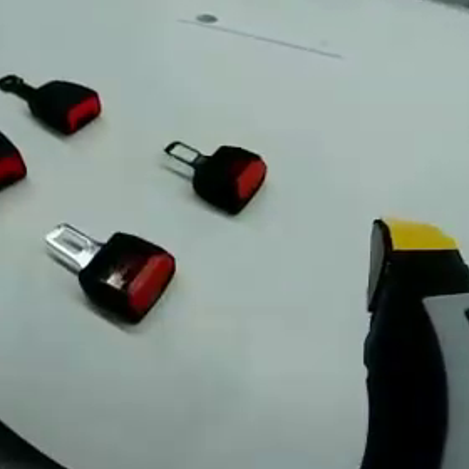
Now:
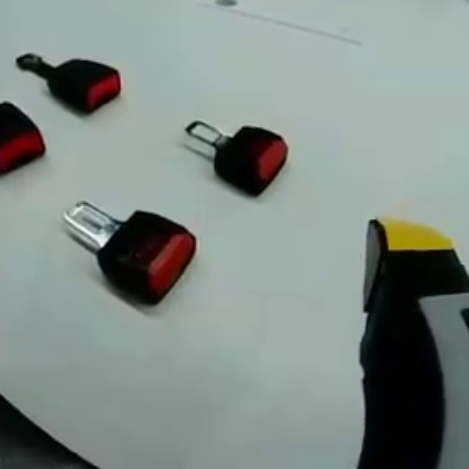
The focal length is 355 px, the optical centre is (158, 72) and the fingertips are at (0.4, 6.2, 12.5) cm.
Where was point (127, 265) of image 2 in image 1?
[108, 285]
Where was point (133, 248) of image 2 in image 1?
[113, 269]
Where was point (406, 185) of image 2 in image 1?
[388, 191]
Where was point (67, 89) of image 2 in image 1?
[48, 110]
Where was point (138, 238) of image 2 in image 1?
[117, 259]
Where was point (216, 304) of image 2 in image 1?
[198, 321]
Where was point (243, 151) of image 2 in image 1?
[222, 171]
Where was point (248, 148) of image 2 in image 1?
[227, 167]
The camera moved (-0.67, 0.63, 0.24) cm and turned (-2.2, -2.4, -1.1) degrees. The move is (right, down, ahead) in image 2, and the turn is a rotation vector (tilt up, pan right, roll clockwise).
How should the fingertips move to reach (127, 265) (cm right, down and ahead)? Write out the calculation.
Match in image 1: (108, 285)
Lens distortion: too large to triangulate
Depth by eye ≈ 18.5 cm
Right of the camera ≈ -1.8 cm
Down from the camera ≈ 11.2 cm
Offset = (right, down, depth) - fingertips = (-1.8, 11.2, 18.5) - (0.4, 6.2, 12.5) = (-2.2, 5.0, 6.0) cm
Between the fingers? no
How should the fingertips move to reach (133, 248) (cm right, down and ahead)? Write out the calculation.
Match in image 1: (113, 269)
Lens distortion: too large to triangulate
Depth by eye ≈ 19.3 cm
Right of the camera ≈ -1.5 cm
Down from the camera ≈ 10.5 cm
Offset = (right, down, depth) - fingertips = (-1.5, 10.5, 19.3) - (0.4, 6.2, 12.5) = (-1.9, 4.3, 6.8) cm
Between the fingers? no
